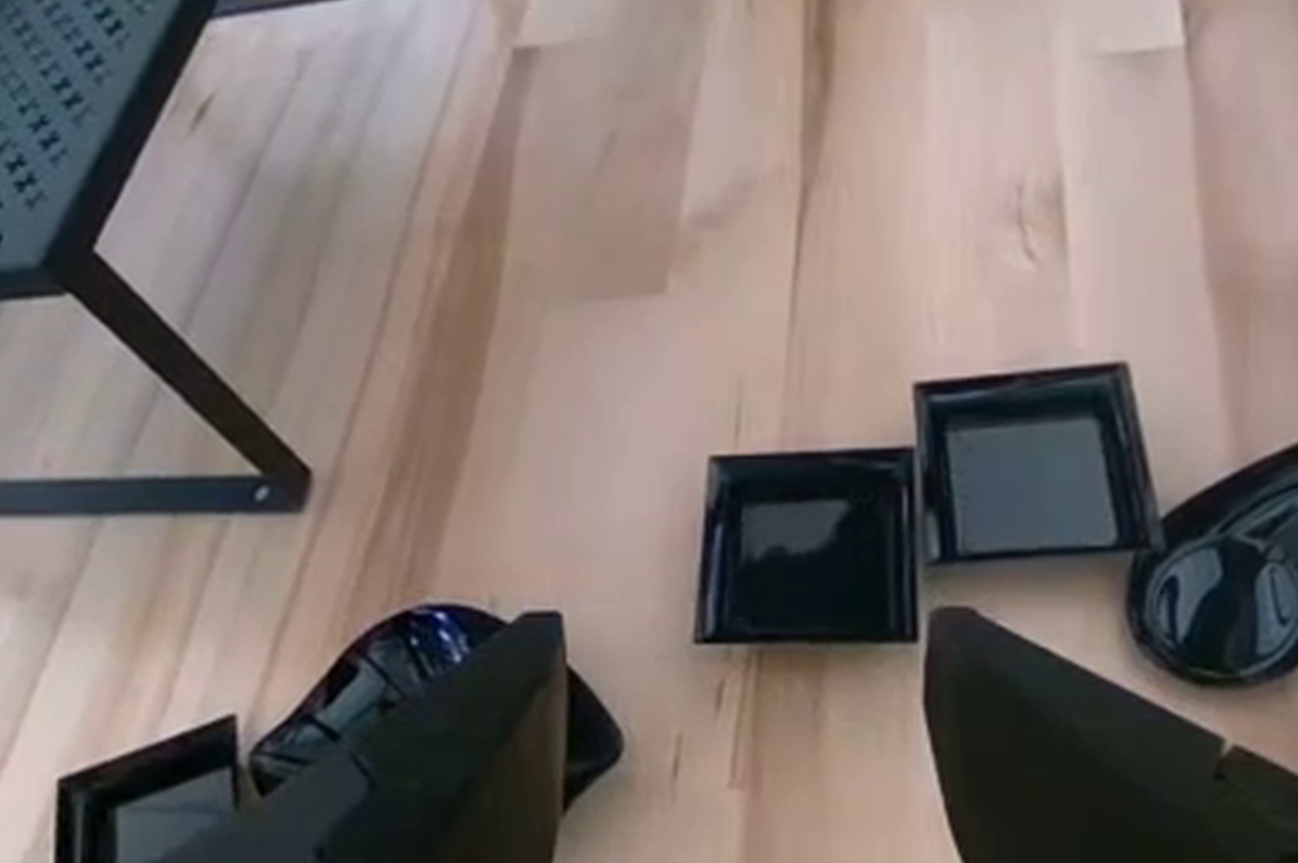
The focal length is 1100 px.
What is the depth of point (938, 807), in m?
0.284
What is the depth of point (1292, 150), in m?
0.363
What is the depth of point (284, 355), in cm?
43.4
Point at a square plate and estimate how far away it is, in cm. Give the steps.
Position in the image: (807, 547)
Edges: (702, 546), (911, 546)
Apparent size = 911 - 702 = 209 px
Real size ≈ 6.1 cm
Distance = focal length × real size / apparent size = 1100 × 6.1 / 209 = 32.1 cm
